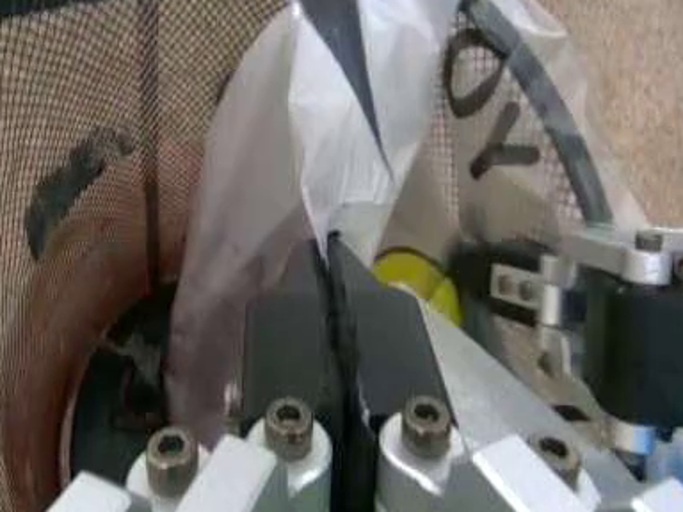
Looking at this photo, what's the depth of the garbage bag near (363, 4), in mm? Just the number. -> 141
Could you estimate how far point (390, 409) is from the camera, in mm? Just the number. -> 93
distance from camera to point (580, 372), in mm? Just the number. -> 169
